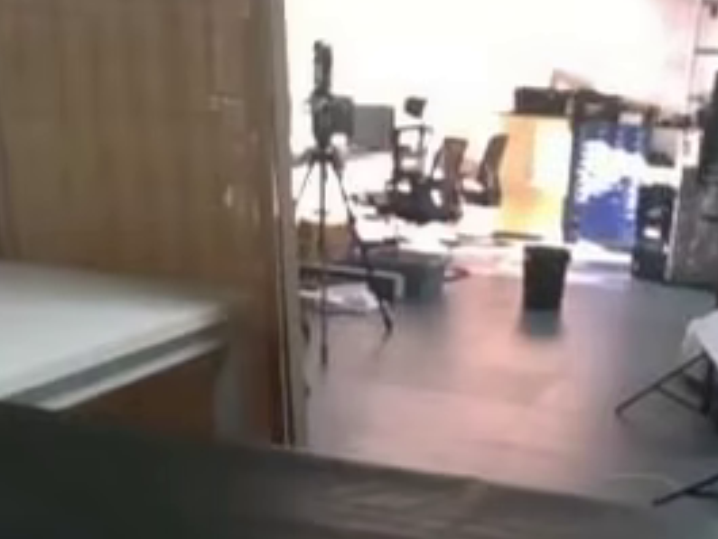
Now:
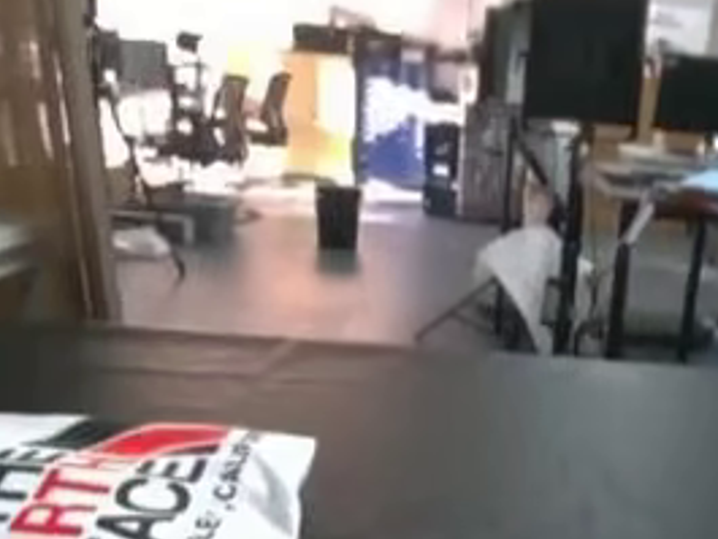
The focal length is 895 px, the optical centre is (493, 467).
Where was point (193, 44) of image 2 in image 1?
[419, 108]
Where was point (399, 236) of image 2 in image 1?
[605, 299]
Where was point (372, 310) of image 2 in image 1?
[574, 377]
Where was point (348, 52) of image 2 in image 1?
[566, 115]
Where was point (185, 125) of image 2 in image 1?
[404, 186]
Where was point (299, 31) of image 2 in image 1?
[520, 94]
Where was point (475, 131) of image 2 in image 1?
[692, 196]
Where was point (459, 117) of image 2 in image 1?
[675, 181]
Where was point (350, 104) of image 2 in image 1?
[565, 165]
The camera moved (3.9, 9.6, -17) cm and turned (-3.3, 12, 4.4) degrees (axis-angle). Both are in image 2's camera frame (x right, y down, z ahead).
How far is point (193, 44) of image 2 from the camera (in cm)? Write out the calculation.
Match in image 1: (419, 108)
Lens distortion: small
With the camera's turn undone = (419, 108) rotated by (3.3, -12, -4.4) degrees = (188, 44)
Shift in x = 188 - 193 = -5 px, too small to triangulate
Depth ≈ 590.3 cm
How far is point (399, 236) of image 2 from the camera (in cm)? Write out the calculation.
Match in image 1: (605, 299)
Lens distortion: small
With the camera's turn undone = (605, 299) rotated by (3.3, -12, -4.4) degrees = (402, 244)
Shift in y = 244 - 236 = 8 px, too small to triangulate
Depth ≈ 582.5 cm
